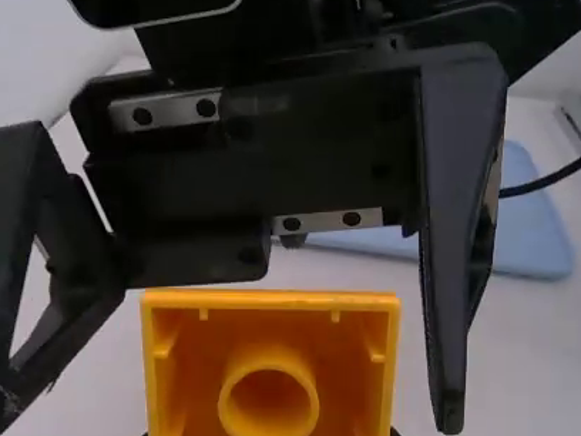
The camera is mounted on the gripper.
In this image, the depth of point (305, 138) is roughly 15.5 cm.
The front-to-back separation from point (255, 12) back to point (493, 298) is 34.9 cm.
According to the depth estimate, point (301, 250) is 52.6 cm from the camera.
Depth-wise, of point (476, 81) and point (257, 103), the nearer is point (476, 81).
